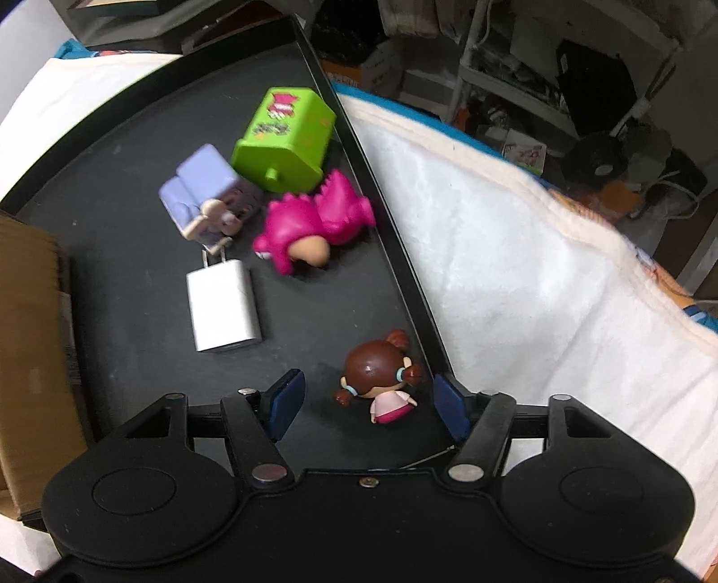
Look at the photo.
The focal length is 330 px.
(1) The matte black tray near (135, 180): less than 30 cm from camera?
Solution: yep
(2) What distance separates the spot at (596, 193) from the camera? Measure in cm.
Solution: 50.0 cm
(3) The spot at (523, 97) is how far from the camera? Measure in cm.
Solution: 44.2 cm
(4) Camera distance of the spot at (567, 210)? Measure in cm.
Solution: 18.7 cm
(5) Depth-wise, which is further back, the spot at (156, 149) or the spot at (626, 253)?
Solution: the spot at (156, 149)
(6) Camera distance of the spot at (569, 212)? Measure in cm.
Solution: 18.6 cm
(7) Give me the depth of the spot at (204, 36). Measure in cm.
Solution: 38.8 cm
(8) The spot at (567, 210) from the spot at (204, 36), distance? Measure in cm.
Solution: 59.5 cm
